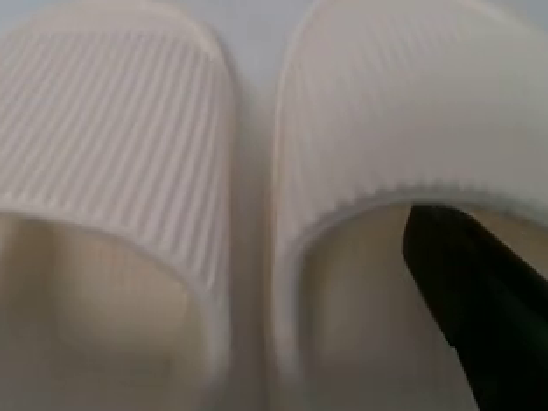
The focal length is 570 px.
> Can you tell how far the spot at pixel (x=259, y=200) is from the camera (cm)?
Around 18.8cm
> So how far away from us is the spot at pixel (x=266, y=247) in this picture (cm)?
Around 17.6cm
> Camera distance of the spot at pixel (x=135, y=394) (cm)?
Around 14.3cm
